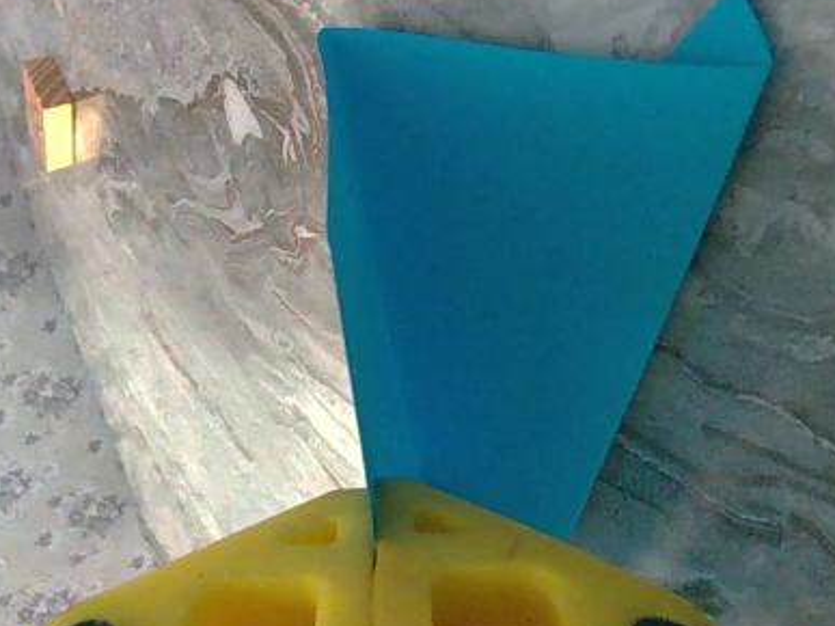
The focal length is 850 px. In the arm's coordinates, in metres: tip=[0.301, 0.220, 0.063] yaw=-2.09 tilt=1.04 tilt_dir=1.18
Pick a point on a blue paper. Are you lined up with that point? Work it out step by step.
Blue paper: pixel (523, 195)
Spot straight below the gripper: (678, 368)
Error right in the image ≈ -0.020 m
Error up in the image ≈ 0.021 m
Image right, in the arm's axes = (cos(yaw), sin(yaw)) = (cos(-2.09), sin(-2.09)) = (-0.496, -0.868)
Image up, in the arm's axes = (-sin(yaw), cos(yaw)) = (0.868, -0.496)
Move = error right × image right + error up × image up = -0.020 × (-0.496, -0.868) + 0.021 × (0.868, -0.496) = (0.028, 0.007) m
Goal = tip + move = (0.301, 0.220) + (0.028, 0.007) = (0.329, 0.227) m
Length of the move = √(0.028² + 0.007²) = 0.029 m
Lined up (within 0.02 m)? 0.029 ≥ 0.02, so no
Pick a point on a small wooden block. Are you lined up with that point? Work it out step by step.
Small wooden block: pixel (48, 93)
Spot straight below the gripper: (678, 368)
Error right in the image ≈ -0.338 m
Error up in the image ≈ -0.078 m (measured parallel to the ground, though from here the point appears above the landing spot)
Image right, in the arm's axes = (cos(yaw), sin(yaw)) = (cos(-2.09), sin(-2.09)) = (-0.496, -0.868)
Image up, in the arm's axes = (-sin(yaw), cos(yaw)) = (0.868, -0.496)
Move = error right × image right + error up × image up = -0.338 × (-0.496, -0.868) + (-0.078) × (0.868, -0.496) = (0.100, 0.332) m
Goal = tip + move = (0.301, 0.220) + (0.100, 0.332) = (0.401, 0.552) m
Length of the move = √(0.100² + 0.332²) = 0.347 m
Lined up (within 0.02 m)? 0.347 ≥ 0.02, so no
